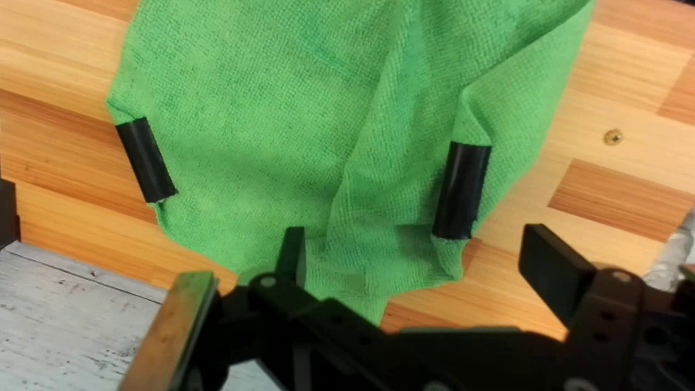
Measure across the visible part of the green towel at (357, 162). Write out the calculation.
Actual span ≈ 21.7 cm
Edge pixels: (131, 162), (534, 162)
Span in pixels = 534 − 131 = 403 px
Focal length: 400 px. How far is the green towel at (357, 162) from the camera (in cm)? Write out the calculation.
Depth = focal length × actual span / span in pixels = 400 × 21.7 / 403 = 21.5 cm
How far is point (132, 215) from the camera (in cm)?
26.1
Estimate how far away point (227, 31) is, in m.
0.200
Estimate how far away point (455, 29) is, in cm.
18.1
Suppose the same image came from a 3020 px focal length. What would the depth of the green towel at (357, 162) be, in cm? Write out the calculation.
Depth = focal length × actual span / span in pixels = 3020 × 21.7 / 403 = 162.6 cm
